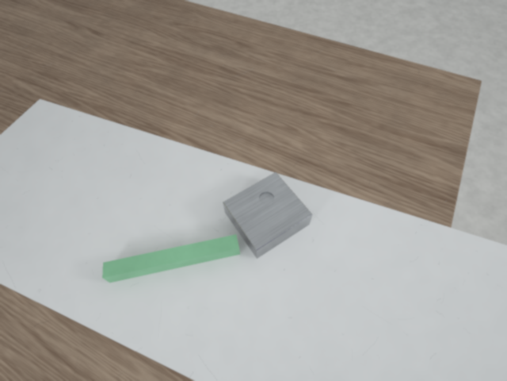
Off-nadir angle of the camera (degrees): 32
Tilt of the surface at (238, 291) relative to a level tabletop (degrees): 0
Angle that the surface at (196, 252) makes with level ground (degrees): 0
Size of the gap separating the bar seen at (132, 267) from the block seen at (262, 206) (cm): 0.6
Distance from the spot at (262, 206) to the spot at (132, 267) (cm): 14.4
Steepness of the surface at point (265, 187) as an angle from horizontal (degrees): 1
